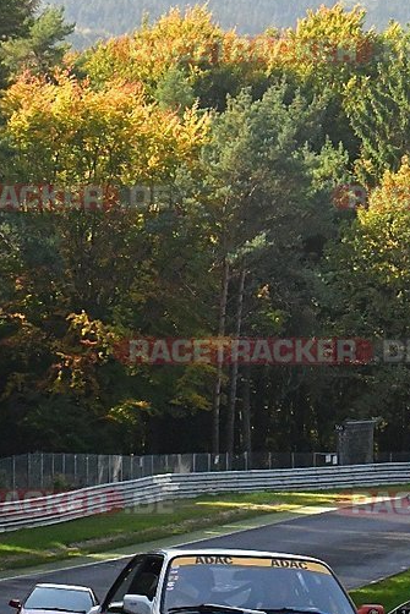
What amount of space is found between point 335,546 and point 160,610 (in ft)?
129

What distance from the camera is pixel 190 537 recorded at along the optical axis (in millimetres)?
57220

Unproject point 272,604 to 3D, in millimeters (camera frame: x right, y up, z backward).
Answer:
(551, -2431, -16411)

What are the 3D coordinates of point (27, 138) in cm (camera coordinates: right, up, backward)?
(-708, 671, -7976)

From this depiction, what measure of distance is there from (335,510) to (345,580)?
68.7 ft

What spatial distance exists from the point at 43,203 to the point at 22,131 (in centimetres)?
496

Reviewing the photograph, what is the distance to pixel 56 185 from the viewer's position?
79.7 meters

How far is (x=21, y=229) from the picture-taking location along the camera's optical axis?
209 feet

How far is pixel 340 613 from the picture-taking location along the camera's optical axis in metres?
16.4

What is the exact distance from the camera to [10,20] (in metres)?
50.0

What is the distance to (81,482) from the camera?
220 feet

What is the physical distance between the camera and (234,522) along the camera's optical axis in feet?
207

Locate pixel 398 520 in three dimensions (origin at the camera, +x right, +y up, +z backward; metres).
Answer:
(6.25, -6.90, -64.71)

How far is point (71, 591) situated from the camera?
3516 centimetres

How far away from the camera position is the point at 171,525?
201 ft

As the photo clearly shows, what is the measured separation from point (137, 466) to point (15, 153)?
56.1ft
